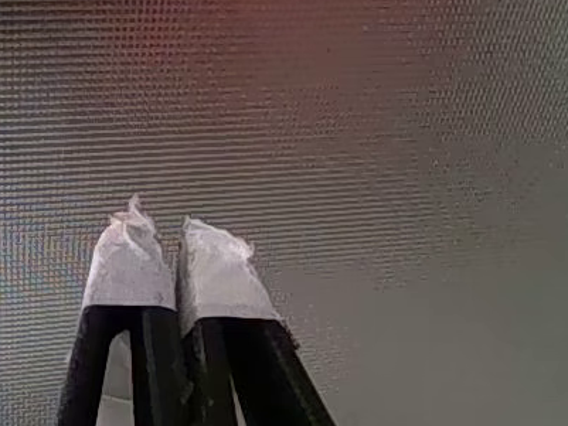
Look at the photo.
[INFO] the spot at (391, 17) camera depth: 0.35 meters
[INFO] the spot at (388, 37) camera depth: 0.36 meters
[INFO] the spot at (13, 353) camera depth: 0.39 meters
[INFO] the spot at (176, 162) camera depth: 0.36 meters
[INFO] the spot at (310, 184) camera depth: 0.38 meters
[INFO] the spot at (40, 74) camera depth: 0.33 meters
